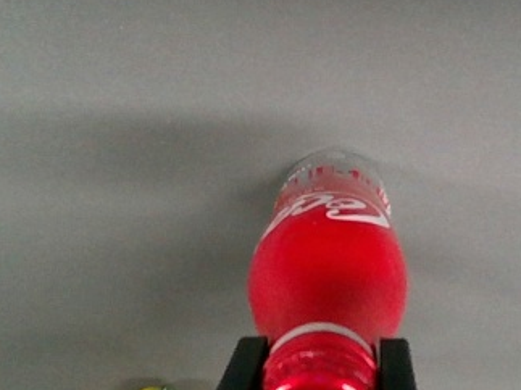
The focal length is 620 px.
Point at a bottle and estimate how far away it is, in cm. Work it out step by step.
Pixel: (326, 284)
Edge pixels: (254, 316), (402, 316)
Size in pixels = 402 - 254 = 148 px
Physical size ≈ 4.2 cm
Depth = focal length * physical size / size in pixels = 620 * 4.2 / 148 = 17.6 cm
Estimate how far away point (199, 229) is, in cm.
29.8
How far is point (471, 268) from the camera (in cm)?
31.1
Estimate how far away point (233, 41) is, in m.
0.282
